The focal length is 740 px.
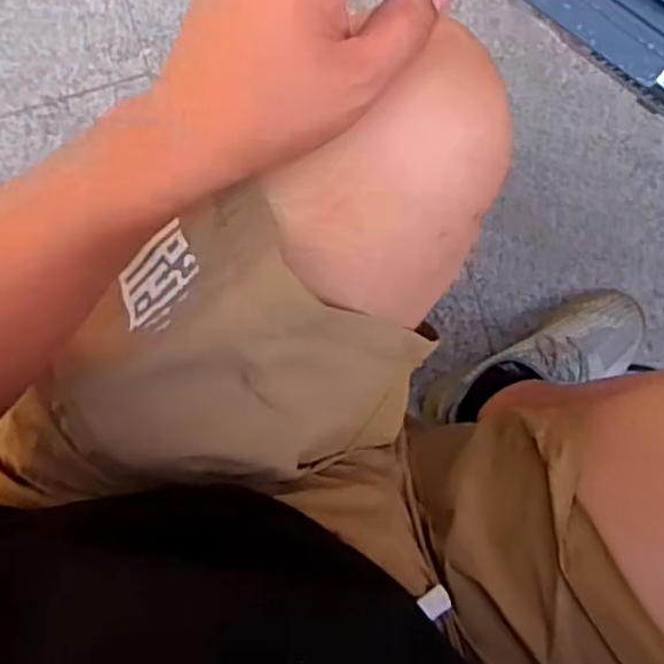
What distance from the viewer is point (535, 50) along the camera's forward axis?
2.757ft

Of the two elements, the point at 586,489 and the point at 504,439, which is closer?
the point at 586,489

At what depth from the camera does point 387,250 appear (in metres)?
0.34

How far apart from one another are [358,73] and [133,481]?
27.0 cm

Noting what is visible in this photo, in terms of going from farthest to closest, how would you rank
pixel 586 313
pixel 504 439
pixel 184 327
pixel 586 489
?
1. pixel 586 313
2. pixel 504 439
3. pixel 586 489
4. pixel 184 327

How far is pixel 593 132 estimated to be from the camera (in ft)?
2.85

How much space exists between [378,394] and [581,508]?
141mm

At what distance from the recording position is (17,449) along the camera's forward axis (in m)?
0.46

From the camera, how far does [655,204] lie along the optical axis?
0.90 metres

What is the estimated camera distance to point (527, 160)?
2.876ft

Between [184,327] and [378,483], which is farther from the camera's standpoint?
[378,483]

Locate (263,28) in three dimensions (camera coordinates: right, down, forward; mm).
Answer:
(-26, -116, 265)

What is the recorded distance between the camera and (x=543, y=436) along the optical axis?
0.51 meters

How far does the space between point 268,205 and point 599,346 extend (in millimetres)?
640

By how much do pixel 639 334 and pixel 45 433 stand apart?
72.2 cm

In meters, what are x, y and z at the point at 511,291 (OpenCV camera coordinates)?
(0.224, -0.054, 0.911)

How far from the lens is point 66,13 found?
2.712 feet

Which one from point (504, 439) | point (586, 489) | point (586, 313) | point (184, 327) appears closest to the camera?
point (184, 327)

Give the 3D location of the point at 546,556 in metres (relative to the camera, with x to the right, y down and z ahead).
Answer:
(0.131, 0.131, 0.476)

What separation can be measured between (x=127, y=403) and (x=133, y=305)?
1.99 inches

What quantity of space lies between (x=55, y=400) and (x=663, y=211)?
764 millimetres

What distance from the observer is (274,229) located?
13.45 inches
